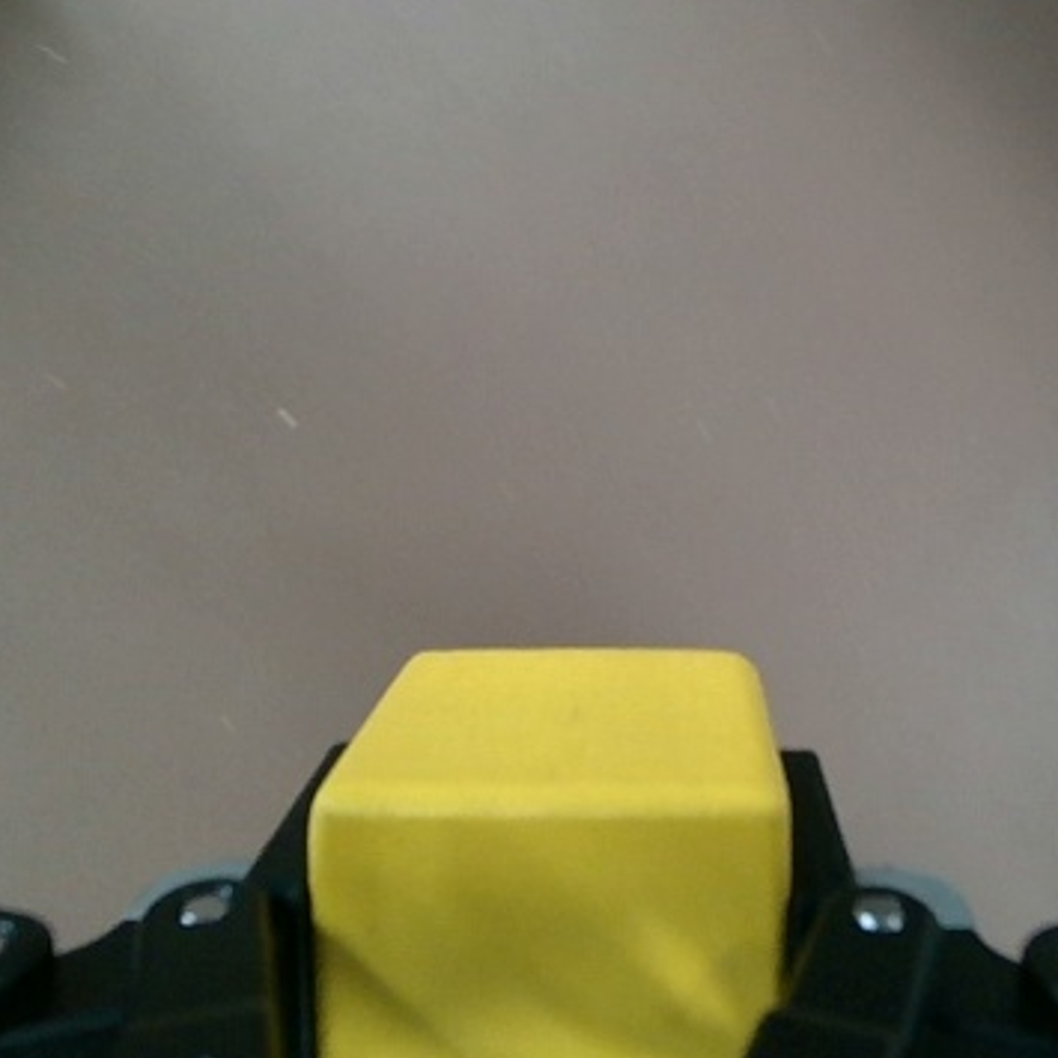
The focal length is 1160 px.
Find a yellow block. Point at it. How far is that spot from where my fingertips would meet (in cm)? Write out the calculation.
Where the fingertips would meet: at (581, 812), depth ~ 16.4 cm
Yellow block: at (552, 827), depth ~ 11.9 cm
Ahead = object depth - fingertip depth = 11.9 - 16.4 = -4.5 cm
Right of the fingertips ~ 0.0 cm
Down from the fingertips ~ -1.5 cm
Total distance = sqrt(ahead**2 + right**2 + down**2) = sqrt((-4.5)**2 + 0.0**2 + (-1.5)**2) = 4.7 cm
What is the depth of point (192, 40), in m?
0.508
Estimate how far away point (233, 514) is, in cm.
52.9
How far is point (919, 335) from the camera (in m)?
0.551
